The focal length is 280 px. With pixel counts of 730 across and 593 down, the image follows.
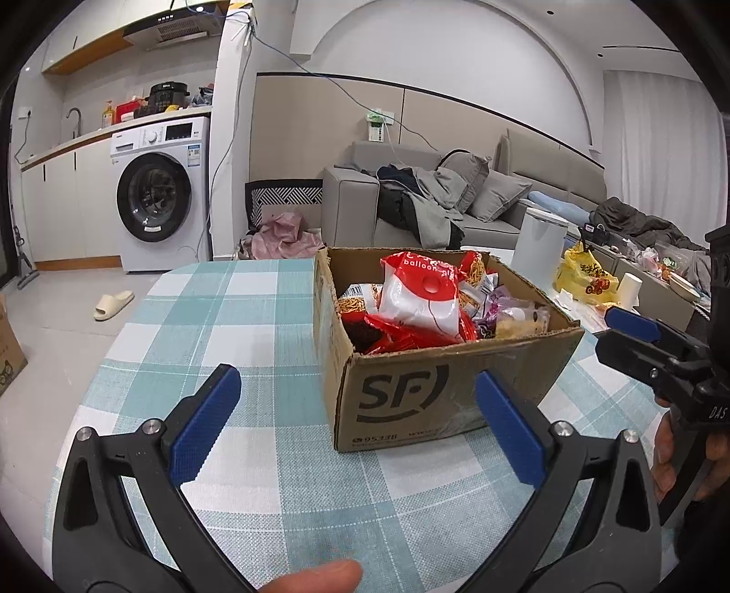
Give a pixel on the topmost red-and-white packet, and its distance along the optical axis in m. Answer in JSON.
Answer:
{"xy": [422, 299], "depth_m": 0.172}

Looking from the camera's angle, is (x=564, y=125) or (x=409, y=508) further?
(x=564, y=125)

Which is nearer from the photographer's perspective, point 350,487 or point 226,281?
point 350,487

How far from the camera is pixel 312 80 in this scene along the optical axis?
65.57 inches

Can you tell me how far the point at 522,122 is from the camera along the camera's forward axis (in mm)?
2112

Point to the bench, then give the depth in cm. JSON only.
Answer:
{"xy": [219, 319], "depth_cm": 34.1}

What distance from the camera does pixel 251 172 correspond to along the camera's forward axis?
190.5 cm

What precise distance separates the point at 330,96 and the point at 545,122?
90.11 inches

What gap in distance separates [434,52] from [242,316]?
2.544 meters

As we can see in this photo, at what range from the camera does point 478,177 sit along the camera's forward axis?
1.639 metres

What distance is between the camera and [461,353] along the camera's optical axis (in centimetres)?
15.6

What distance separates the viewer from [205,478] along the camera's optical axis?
0.151m

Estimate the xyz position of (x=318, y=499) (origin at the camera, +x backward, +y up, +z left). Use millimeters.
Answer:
(-156, -152, 28)

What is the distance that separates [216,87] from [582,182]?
12.385 feet

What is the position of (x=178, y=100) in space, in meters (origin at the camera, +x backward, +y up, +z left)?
(-1.335, 1.296, 1.254)

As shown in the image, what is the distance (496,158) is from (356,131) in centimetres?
139.1

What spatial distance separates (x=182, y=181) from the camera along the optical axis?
1.225m

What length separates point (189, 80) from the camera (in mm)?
1426

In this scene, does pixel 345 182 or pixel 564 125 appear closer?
pixel 345 182
